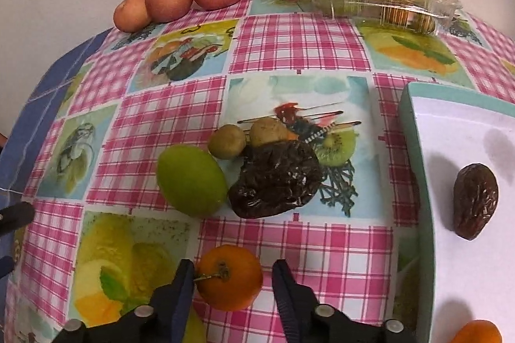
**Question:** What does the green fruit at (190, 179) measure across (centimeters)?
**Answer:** About 3.9 centimeters

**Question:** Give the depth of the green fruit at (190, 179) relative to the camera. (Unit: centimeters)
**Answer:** About 13.3 centimeters

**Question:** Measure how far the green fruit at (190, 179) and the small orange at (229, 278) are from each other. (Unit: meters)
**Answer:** About 0.058 meters

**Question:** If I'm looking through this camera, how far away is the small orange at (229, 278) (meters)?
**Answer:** About 0.113 meters

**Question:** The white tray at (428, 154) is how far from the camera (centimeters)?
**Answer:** About 12.0 centimeters

